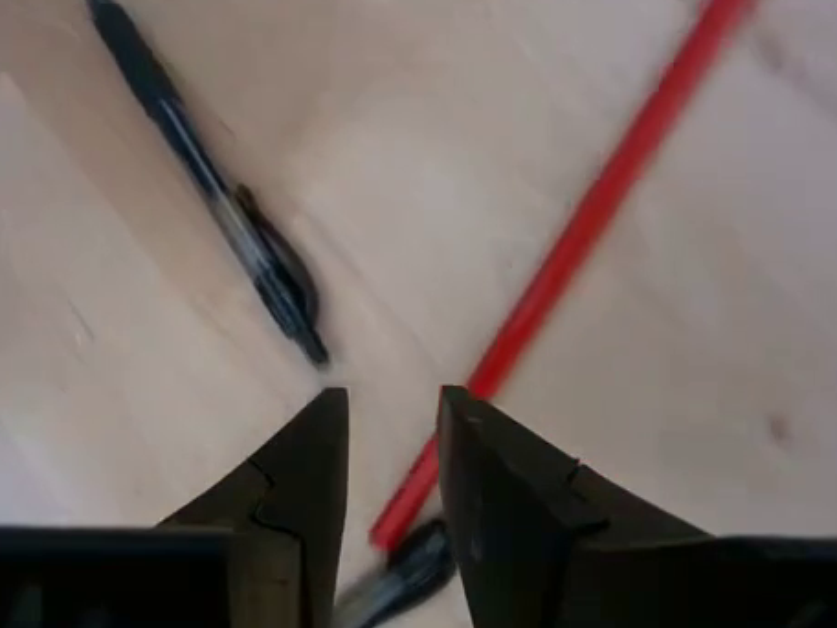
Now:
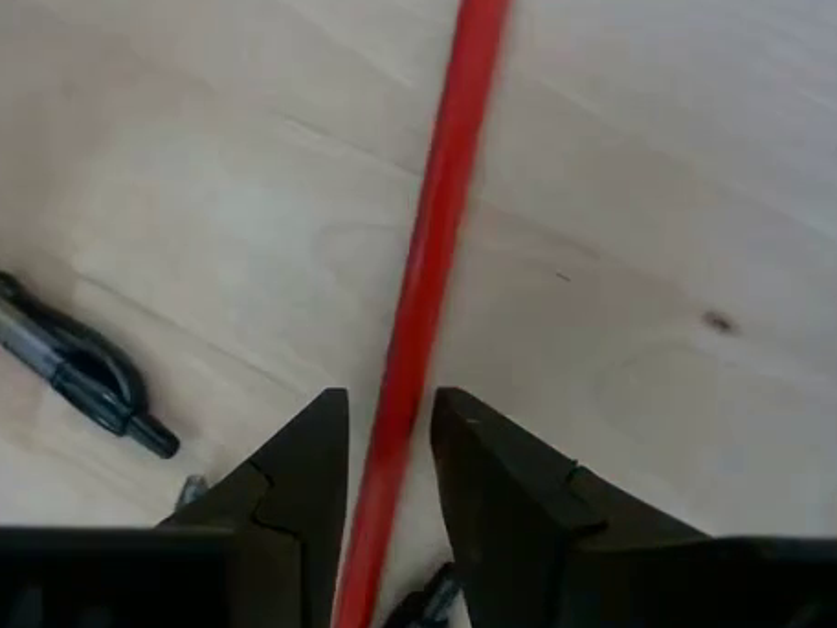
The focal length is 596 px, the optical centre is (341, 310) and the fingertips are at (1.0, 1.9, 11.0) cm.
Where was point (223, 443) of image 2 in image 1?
[358, 368]
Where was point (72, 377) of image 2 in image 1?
[272, 282]
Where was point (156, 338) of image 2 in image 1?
[340, 275]
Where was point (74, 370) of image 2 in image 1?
[275, 277]
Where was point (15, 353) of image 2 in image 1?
[235, 249]
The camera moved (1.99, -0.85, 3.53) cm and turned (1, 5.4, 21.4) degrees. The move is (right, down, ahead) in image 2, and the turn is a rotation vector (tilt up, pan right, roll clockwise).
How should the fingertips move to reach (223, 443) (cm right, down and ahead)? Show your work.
In image 1: (358, 368)
Lens distortion: small
Corrected for the turn = (358, 368) rotated by (-1, -5.4, -21.4) degrees = (325, 378)
Disparity in x = 325 - 223 = 102 px
Pixels from centre = 325 - 341 = -16 px
Depth = (focal length · move right - pixels from centre · move ahead) / disparity = (596 · 1.99 - (-16) · 3.53) / 102 = (1186.04 - (-56.48)) / 102 = 1242.52 / 102 = 12.2 cm
Right of the camera = (x - centre x) · depth / focal length = (223 - 341) · 12.2 / 596 = -2.4 cm
Down from the camera = (y - centre y) · depth / focal length = (443 - 310) · 12.2 / 596 = 2.7 cm
From the fingertips = (right, down, depth) - fingertips = (-2.4, 2.7, 12.2) - (1.0, 1.9, 11.0) = (-3.4, 0.8, 1.2) cm
Between the fingers? maybe
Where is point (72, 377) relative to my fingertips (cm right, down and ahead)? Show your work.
In image 1: (272, 282)
Lens distortion: small
Corrected for the turn = (272, 282) rotated by (-1, -5.4, -21.4) degrees = (212, 330)
Disparity in x = 212 - 72 = 140 px
Pixels from centre = 212 - 341 = -129 px
Depth = (focal length · move right - pixels from centre · move ahead) / disparity = (596 · 1.99 - (-129) · 3.53) / 140 = (1186.04 - (-455.37)) / 140 = 1641.41 / 140 = 11.7 cm
Right of the camera = (x - centre x) · depth / focal length = (72 - 341) · 11.7 / 596 = -5.3 cm
Down from the camera = (y - centre y) · depth / focal length = (377 - 310) · 11.7 / 596 = 1.3 cm
From the fingertips = (right, down, depth) - fingertips = (-5.3, 1.3, 11.7) - (1.0, 1.9, 11.0) = (-6.3, -0.6, 0.7) cm
Between the fingers? no
